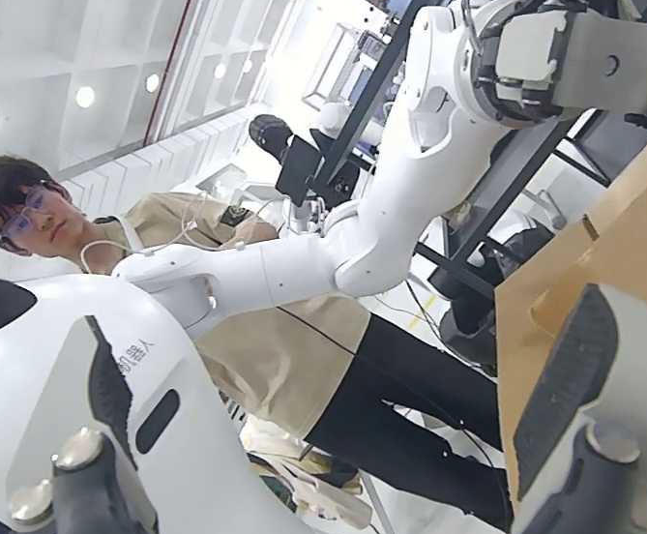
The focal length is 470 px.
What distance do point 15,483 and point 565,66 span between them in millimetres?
240

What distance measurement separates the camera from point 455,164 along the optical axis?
381 mm

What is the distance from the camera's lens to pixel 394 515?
2.030 metres

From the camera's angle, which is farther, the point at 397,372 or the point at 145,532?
the point at 397,372

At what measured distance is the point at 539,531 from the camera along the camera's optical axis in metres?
0.063

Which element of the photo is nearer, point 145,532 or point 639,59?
point 145,532

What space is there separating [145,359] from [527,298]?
36.2 centimetres

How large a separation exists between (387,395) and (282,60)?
525.9 cm

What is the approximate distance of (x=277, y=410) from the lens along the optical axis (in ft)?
3.471

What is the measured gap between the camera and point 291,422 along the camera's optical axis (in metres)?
1.062

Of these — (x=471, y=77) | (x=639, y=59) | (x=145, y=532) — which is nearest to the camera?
(x=145, y=532)

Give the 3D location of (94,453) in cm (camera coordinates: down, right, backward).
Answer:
(3.1, -3.8, -7.8)

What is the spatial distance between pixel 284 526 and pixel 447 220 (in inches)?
33.46

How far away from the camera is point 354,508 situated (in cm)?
185.8

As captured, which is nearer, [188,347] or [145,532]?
[145,532]

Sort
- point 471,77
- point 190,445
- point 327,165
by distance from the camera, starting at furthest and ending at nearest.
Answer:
1. point 327,165
2. point 190,445
3. point 471,77

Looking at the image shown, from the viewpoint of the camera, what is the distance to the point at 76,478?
7.6cm

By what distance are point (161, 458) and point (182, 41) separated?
5333 millimetres

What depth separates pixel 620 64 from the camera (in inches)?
7.92

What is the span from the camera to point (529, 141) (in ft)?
2.945

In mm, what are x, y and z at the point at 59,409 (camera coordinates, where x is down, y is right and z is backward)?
(28, -51, -92)

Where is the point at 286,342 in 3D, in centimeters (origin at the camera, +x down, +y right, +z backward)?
(17.9, -8.4, -103.3)

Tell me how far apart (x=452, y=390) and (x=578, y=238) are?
0.779m
